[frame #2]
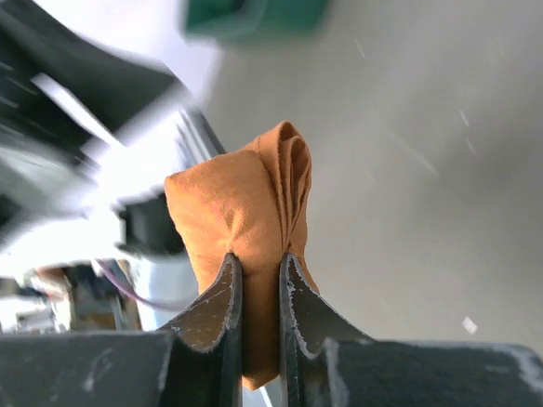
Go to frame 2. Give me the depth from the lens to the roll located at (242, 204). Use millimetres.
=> 133 mm.
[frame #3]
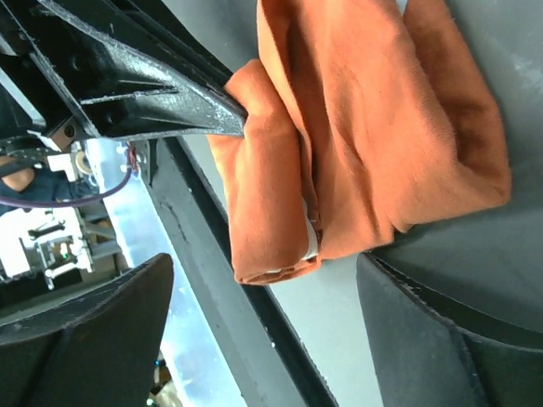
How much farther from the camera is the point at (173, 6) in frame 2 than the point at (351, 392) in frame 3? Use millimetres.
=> 431 mm.
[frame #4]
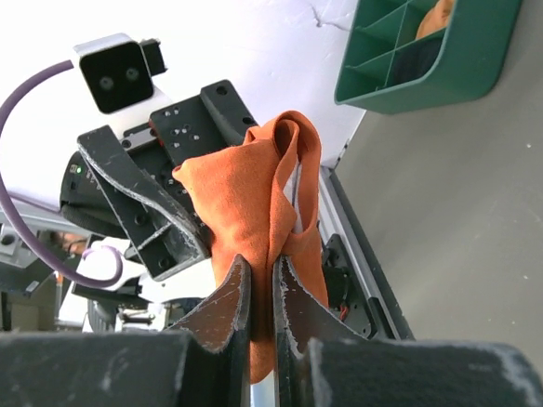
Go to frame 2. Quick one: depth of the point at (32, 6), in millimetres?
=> 206 mm.
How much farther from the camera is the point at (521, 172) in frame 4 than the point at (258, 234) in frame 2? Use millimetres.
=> 200 mm.
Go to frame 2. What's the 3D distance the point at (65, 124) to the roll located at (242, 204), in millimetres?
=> 161 mm.
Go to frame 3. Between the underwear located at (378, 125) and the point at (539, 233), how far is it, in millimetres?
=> 51 mm.
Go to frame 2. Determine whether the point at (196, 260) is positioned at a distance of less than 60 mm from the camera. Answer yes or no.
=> No.
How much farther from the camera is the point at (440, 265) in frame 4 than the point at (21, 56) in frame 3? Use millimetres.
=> 237 mm.
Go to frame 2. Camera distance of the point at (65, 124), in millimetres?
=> 229 mm.
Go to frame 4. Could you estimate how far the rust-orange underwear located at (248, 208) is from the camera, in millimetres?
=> 128 mm.
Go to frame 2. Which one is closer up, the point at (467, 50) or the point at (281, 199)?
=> The point at (281, 199).
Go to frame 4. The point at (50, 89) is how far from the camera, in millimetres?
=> 644 mm.
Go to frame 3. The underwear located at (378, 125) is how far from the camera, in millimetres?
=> 109 mm.
